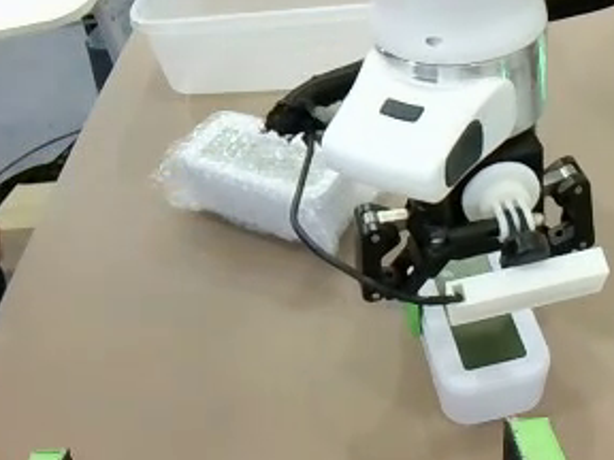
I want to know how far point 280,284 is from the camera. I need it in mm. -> Estimated at 593 millimetres.
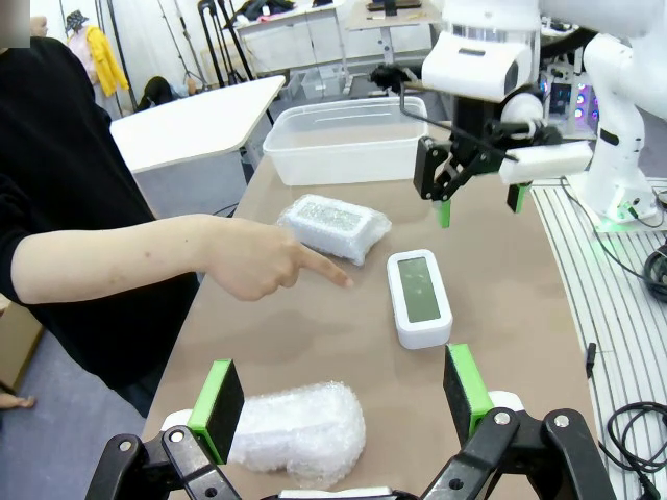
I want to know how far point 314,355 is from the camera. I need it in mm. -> Estimated at 501 millimetres.
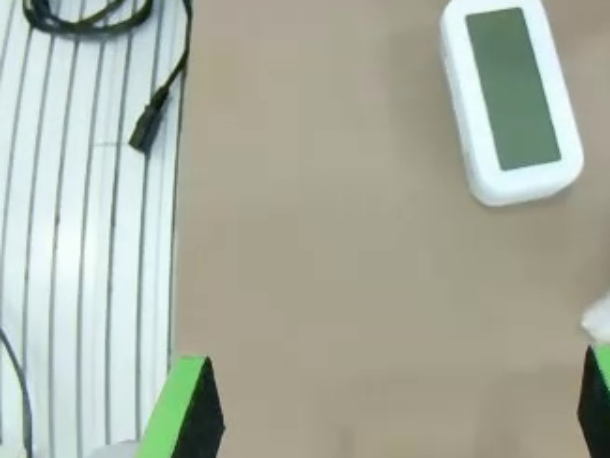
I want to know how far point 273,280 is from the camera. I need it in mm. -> Estimated at 458 millimetres.
